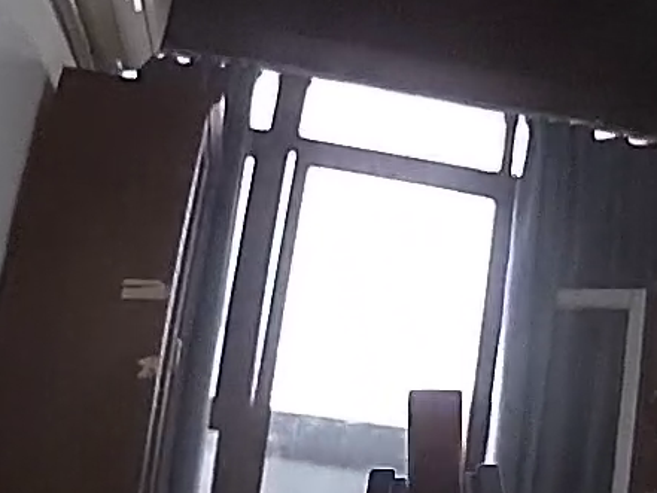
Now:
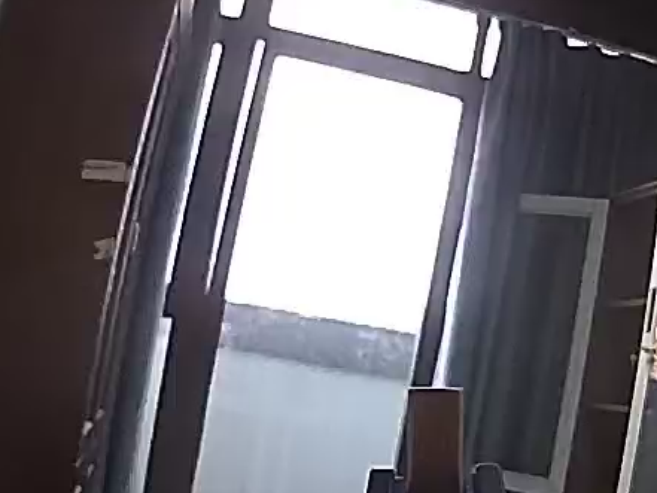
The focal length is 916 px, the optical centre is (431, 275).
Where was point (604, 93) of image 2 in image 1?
[634, 184]
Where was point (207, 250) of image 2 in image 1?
[250, 362]
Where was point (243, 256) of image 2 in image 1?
[285, 366]
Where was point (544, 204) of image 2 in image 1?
[581, 298]
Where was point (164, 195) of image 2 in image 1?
[204, 310]
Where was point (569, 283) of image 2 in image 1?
[612, 375]
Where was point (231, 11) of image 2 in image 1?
[261, 124]
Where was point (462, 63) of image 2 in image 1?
[493, 163]
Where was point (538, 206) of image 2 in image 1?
[575, 300]
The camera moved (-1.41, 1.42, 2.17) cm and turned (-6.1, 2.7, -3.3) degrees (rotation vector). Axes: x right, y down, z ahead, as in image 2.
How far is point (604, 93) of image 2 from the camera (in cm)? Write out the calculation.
In image 1: (634, 184)
Lens distortion: small
With the camera's turn undone = (634, 184) rotated by (6.1, -2.7, 3.3) degrees = (600, 96)
Shift in x = 600 − 604 = -4 px, too small to triangulate
Depth by eye ≈ 333.7 cm
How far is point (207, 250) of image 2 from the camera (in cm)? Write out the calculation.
In image 1: (250, 362)
Lens distortion: small
With the camera's turn undone = (250, 362) rotated by (6.1, -2.7, 3.3) degrees = (204, 253)
Shift in x = 204 − 207 = -3 px, too small to triangulate
Depth by eye ≈ 314.0 cm
